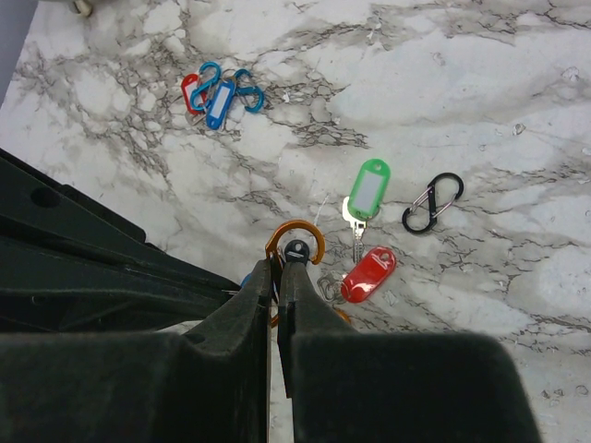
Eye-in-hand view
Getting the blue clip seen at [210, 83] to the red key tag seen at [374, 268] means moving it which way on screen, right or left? right
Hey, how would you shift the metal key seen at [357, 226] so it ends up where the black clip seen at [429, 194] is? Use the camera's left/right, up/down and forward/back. right 0.05 metres, then up 0.02 metres, then back 0.02 metres
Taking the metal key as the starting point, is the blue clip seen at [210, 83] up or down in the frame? up
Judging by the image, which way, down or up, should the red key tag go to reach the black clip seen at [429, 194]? up
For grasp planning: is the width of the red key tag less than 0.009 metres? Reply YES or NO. NO
